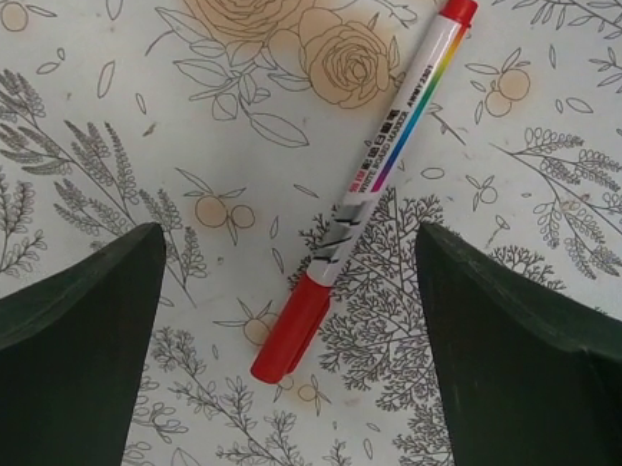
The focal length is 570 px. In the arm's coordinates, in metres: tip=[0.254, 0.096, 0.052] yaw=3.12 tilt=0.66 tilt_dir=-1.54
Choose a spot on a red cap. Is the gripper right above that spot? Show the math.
Red cap: at (294, 330)
Where the gripper would land: (295, 195)
Error right in the picture ≈ 0.000 m
Error up in the picture ≈ -0.045 m
Picture right, in the arm's axes = (cos(yaw), sin(yaw)) = (cos(3.12), sin(3.12)) = (-1.000, 0.022)
Picture up, in the arm's axes = (-sin(yaw), cos(yaw)) = (-0.022, -1.000)
Move = error right × picture right + error up × picture up = 0.000 × (-1.000, 0.022) + (-0.045) × (-0.022, -1.000) = (0.001, 0.045) m
New position = tip + move = (0.254, 0.096) + (0.001, 0.045) = (0.255, 0.141) m
Distance to move = √(0.001² + 0.045²) = 0.045 m
Lined up (within 0.02 m)? 0.045 ≥ 0.02, so no
